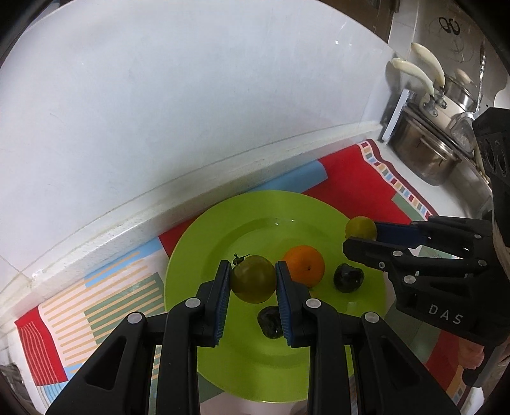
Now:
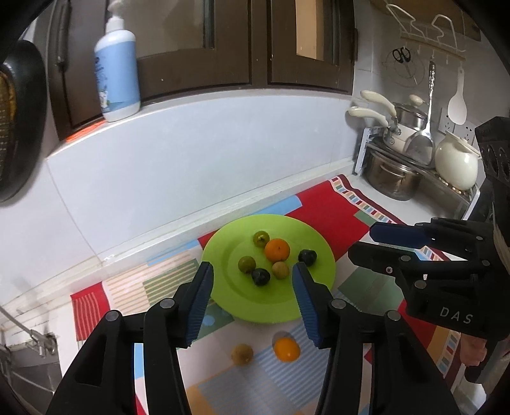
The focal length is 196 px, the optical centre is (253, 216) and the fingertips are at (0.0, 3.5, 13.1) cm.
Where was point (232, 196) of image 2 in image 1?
[222, 159]
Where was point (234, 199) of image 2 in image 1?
[224, 164]
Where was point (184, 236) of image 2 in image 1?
[137, 233]
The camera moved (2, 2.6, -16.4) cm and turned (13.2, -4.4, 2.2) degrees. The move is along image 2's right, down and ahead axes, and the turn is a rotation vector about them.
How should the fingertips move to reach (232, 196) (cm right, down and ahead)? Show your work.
In image 1: (222, 159)
Lens distortion: too large to triangulate
Estimated depth ≈ 37.1 cm
Right of the camera ≈ -3.8 cm
Down from the camera ≈ -3.8 cm
From the fingertips = (right, down, depth) - fingertips = (-3.8, -3.8, 37.1) - (0.0, 3.5, 13.1) = (-3.8, -7.3, 24.0) cm
Between the fingers? no
